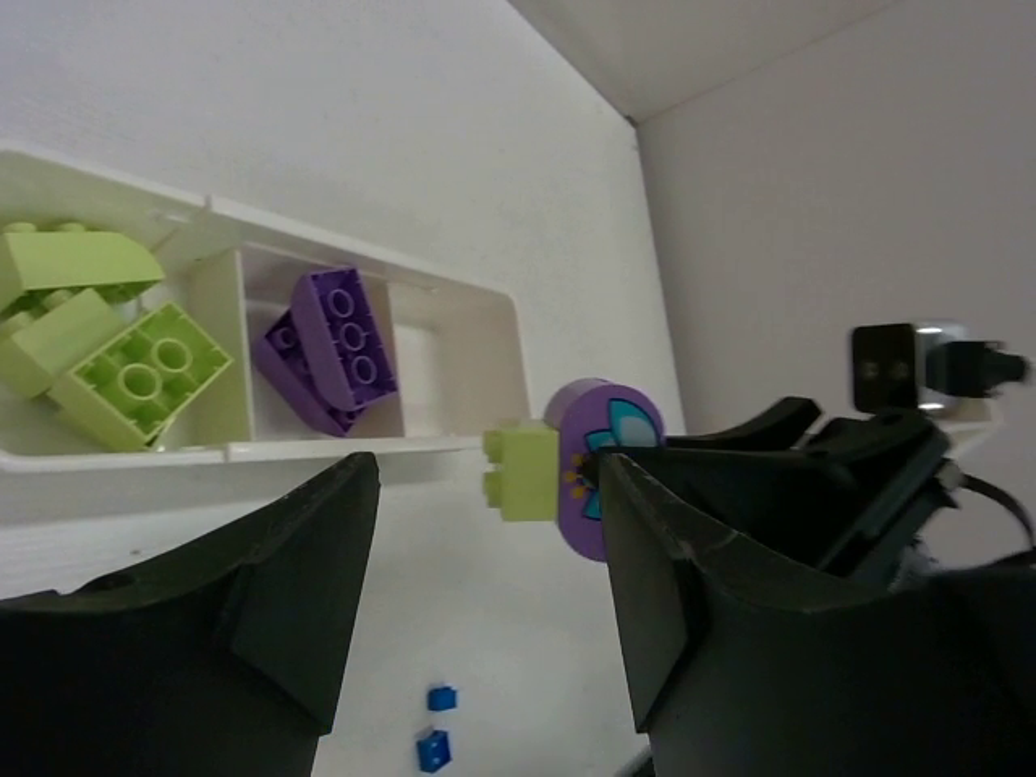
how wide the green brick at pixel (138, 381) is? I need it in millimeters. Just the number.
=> 32
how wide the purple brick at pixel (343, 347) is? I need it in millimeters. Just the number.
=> 36
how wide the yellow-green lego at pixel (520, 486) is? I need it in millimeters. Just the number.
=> 24
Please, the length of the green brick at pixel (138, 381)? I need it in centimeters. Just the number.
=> 5.1
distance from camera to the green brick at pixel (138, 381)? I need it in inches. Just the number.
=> 8.5
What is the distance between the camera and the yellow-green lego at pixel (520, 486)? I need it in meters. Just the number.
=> 0.215
